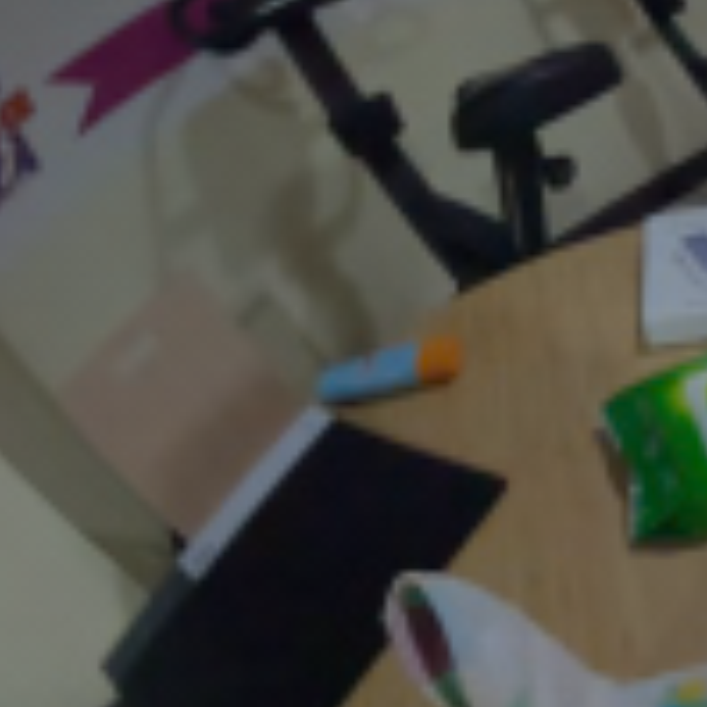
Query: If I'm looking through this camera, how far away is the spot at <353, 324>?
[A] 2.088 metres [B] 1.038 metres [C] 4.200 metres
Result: [A] 2.088 metres
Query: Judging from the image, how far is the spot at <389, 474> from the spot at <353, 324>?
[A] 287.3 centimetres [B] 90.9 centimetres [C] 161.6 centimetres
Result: [C] 161.6 centimetres
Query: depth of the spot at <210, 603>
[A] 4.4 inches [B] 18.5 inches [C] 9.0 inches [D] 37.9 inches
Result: [B] 18.5 inches
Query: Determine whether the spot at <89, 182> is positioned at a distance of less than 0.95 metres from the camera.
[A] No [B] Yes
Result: [A] No
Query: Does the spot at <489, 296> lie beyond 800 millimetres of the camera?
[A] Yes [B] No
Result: [B] No
